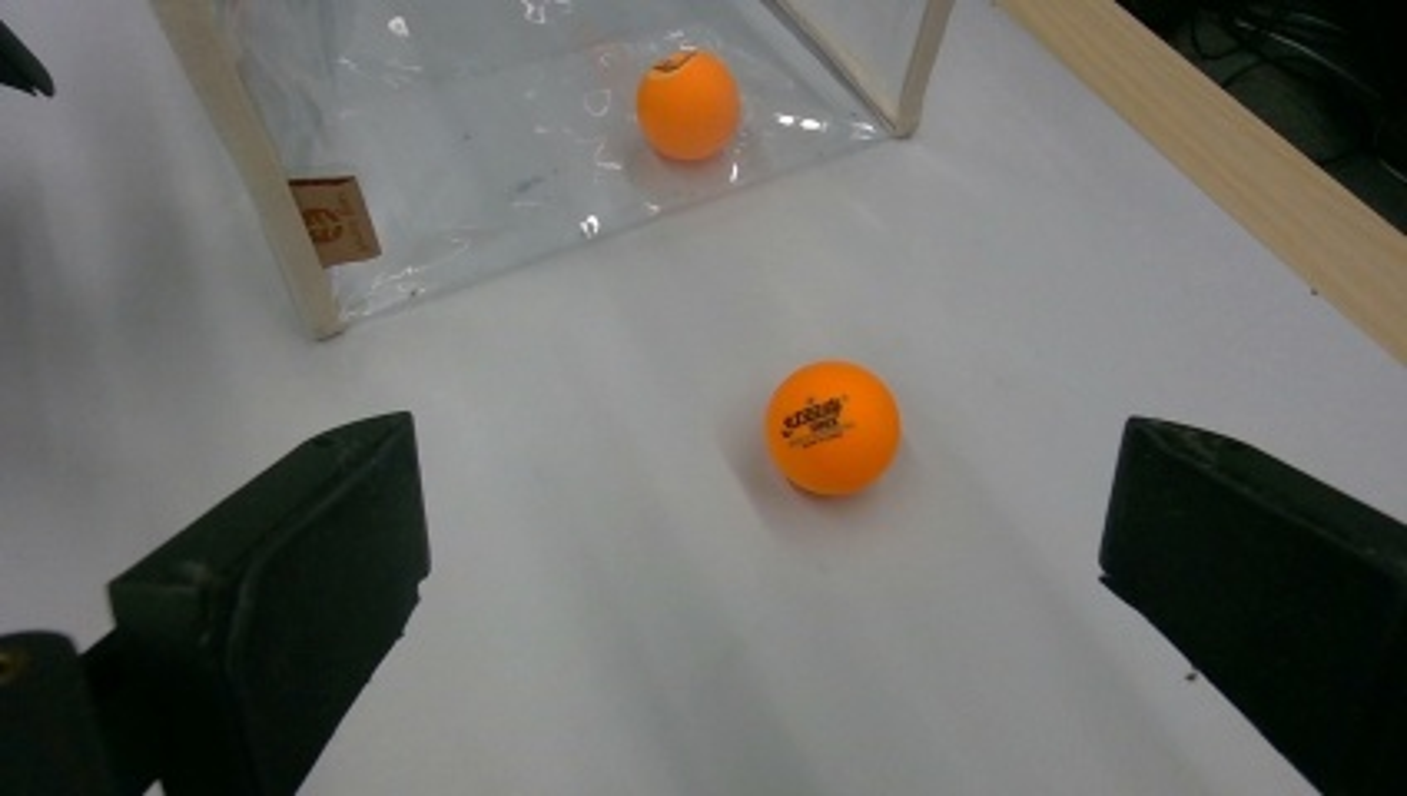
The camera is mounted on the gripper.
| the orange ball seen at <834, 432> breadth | 3.6 cm |
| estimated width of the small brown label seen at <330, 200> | 1.7 cm |
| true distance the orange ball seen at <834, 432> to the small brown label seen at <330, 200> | 15.7 cm |
